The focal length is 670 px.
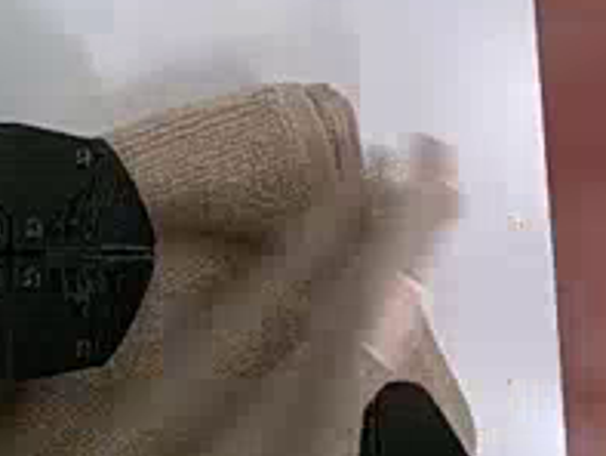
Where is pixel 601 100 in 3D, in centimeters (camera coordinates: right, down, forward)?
(118.6, -50.9, 255.5)

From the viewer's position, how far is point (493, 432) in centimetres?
41.6

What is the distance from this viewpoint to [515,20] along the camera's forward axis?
1.186ft

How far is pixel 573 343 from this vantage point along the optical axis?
8.662 ft

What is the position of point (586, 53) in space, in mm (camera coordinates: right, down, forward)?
(1056, -649, 2407)

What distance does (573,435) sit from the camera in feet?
9.04

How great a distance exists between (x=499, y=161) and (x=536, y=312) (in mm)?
120

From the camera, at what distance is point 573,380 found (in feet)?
8.81

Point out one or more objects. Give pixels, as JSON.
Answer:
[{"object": "towel", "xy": [244, 164]}]

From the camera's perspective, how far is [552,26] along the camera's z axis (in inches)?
85.86

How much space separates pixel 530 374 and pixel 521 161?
0.15m

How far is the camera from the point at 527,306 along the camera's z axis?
42.3 cm

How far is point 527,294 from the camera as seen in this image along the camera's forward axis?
0.42 meters
